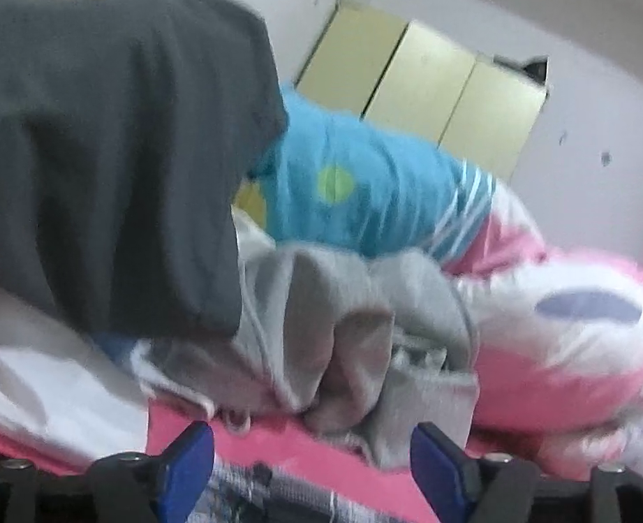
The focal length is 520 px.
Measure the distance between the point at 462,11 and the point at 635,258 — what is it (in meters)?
1.598

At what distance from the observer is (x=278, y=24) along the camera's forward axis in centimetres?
189.5

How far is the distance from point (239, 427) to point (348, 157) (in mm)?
384

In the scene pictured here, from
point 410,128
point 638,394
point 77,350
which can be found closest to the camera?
point 77,350

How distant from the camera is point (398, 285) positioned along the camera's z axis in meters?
0.508

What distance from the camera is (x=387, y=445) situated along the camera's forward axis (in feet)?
1.376

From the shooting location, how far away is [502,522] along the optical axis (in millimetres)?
71

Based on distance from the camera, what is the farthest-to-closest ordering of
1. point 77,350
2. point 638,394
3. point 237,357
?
point 638,394
point 237,357
point 77,350

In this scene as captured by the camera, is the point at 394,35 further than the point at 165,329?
Yes

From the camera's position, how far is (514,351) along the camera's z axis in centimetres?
52.6

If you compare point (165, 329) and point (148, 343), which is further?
point (148, 343)

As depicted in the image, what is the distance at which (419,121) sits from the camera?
2.175 meters

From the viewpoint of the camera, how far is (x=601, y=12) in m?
2.366

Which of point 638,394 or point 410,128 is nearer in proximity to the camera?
point 638,394

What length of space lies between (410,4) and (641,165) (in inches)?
59.40

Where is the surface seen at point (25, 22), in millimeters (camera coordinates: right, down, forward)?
(-167, -142, 243)

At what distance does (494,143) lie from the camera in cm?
215.8

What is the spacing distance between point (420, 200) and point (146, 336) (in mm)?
480

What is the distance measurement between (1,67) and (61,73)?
0.035 meters

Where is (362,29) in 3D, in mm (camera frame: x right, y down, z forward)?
(191, -1069, 2232)

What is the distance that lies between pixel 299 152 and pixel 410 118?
170.5 cm

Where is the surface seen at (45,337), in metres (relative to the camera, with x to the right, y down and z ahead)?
(-0.145, 0.037, 0.245)

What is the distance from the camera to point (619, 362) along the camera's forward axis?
0.563 metres
